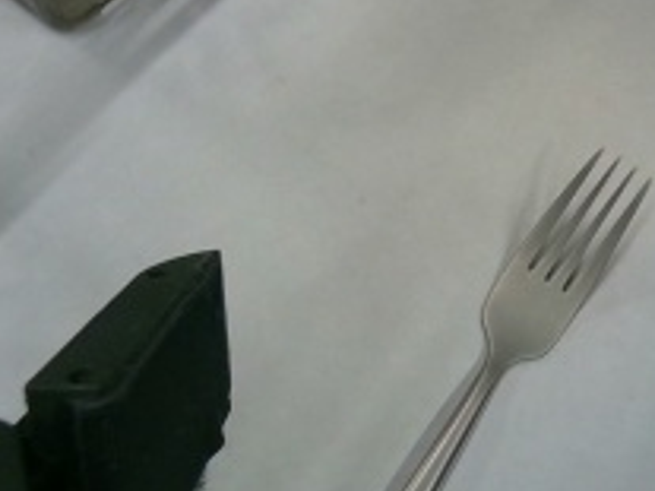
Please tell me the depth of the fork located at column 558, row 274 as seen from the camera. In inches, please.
7.8 inches.
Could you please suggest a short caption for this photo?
Tabletop view from a gripper camera
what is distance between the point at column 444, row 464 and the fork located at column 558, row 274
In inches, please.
2.6 inches.
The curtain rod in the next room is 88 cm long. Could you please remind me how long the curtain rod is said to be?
88 cm
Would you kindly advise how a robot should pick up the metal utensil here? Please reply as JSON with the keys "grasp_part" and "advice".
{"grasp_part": "handle", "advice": "Close gently across the narrow handle and keep clear of the pointed tines."}
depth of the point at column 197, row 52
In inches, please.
8.9 inches.
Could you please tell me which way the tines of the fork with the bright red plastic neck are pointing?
The fork's neck is actually silver-coloured metal rather than red plastic, and its tines point towards the upper right.
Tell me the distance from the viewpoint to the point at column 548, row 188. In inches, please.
8.3 inches.
